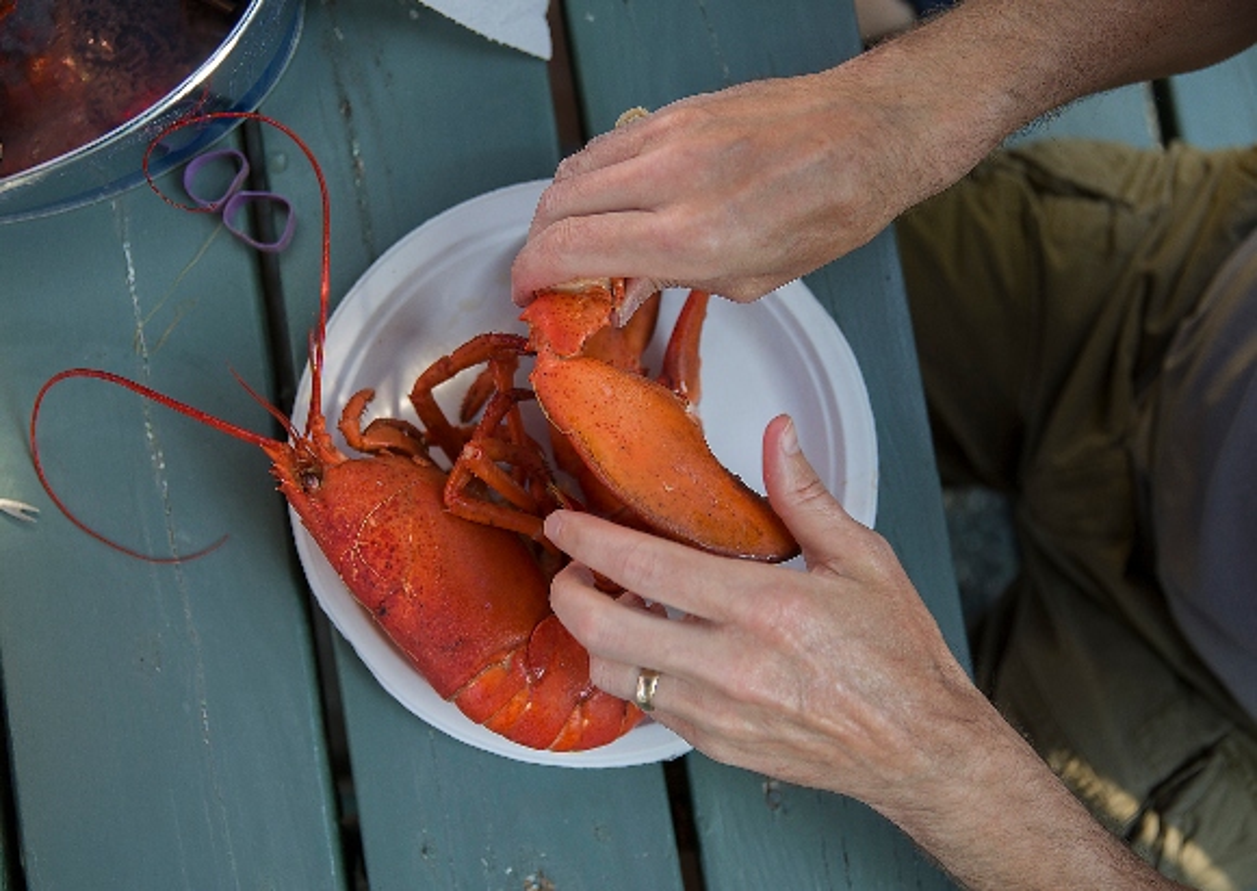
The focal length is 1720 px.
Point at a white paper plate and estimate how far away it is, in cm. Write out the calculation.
Pixel: (477, 300)
Opposite edges: (295, 408), (867, 404)
Size in pixels = sqrt((867 - 295)^2 + (408 - 404)^2) = 572 px
Real size ≈ 22.5 cm
Distance = focal length * real size / size in pixels = 1720 * 22.5 / 572 = 67.7 cm
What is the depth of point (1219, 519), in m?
0.693
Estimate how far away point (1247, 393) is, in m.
0.682
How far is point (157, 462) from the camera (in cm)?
68.2
